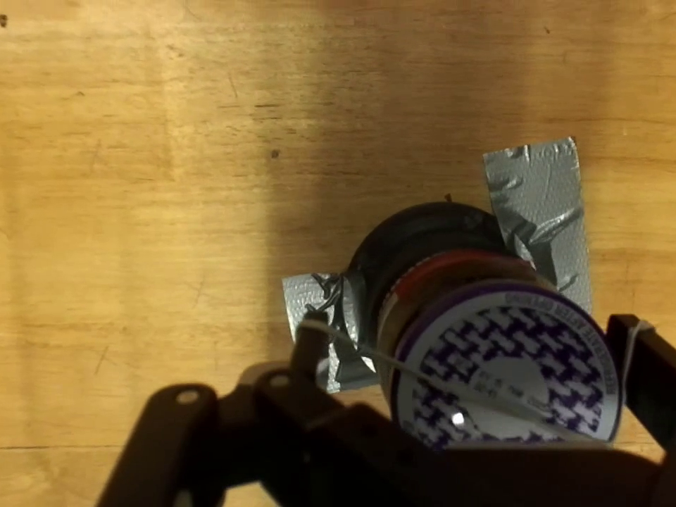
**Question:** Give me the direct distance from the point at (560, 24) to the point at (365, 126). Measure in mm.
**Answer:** ~109 millimetres

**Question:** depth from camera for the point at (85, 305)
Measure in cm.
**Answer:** ~28.9 centimetres

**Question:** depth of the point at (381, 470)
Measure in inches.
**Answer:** ~3.2 inches

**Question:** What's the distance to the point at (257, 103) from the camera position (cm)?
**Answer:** ~26.5 centimetres

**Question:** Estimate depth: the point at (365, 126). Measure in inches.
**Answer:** ~10.4 inches

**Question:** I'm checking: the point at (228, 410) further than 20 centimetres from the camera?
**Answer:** no

